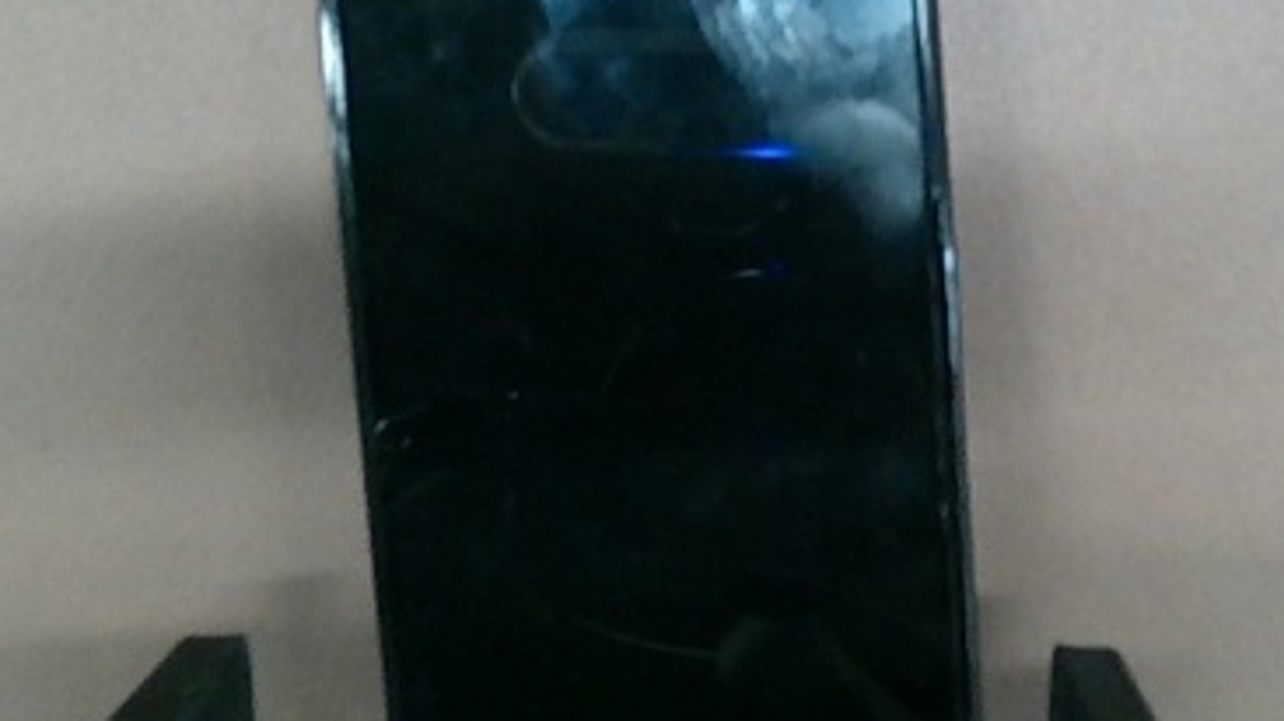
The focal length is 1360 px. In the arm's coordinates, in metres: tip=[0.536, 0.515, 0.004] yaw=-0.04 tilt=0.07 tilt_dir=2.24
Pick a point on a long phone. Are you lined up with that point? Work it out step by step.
Long phone: at (645, 418)
Where the gripper would land: (661, 669)
Offset right in the picture ≈ 0.000 m
Offset up in the picture ≈ 0.033 m
Picture right, in the arm's axes = (cos(yaw), sin(yaw)) = (cos(-0.04), sin(-0.04)) = (0.999, -0.040)
Picture up, in the arm's axes = (-sin(yaw), cos(yaw)) = (0.040, 0.999)
Move = offset right × picture right + offset up × picture up = 0.000 × (0.999, -0.040) + 0.033 × (0.040, 0.999) = (0.001, 0.033) m
Target = tip + move = (0.536, 0.515) + (0.001, 0.033) = (0.537, 0.548) m
Length of the move = √(0.001² + 0.033²) = 0.033 m
Lined up (within 0.02 m)? 0.033 ≥ 0.02, so no
